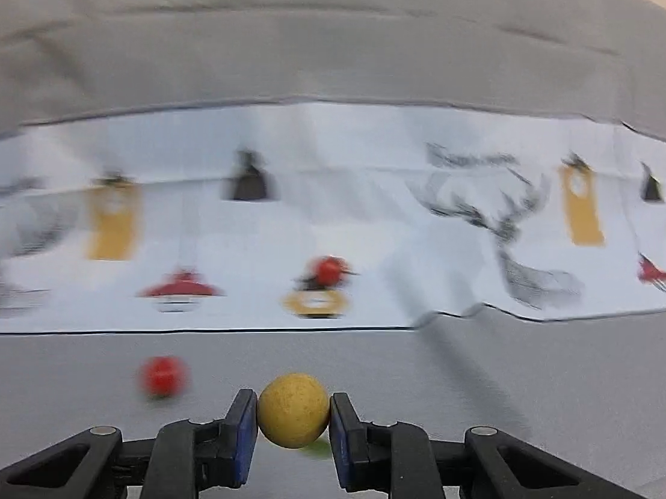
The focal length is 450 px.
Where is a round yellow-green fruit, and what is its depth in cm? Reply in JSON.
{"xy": [293, 403], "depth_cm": 13.1}
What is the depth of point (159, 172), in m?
0.518
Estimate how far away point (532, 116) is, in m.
0.530
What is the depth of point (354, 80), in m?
0.516
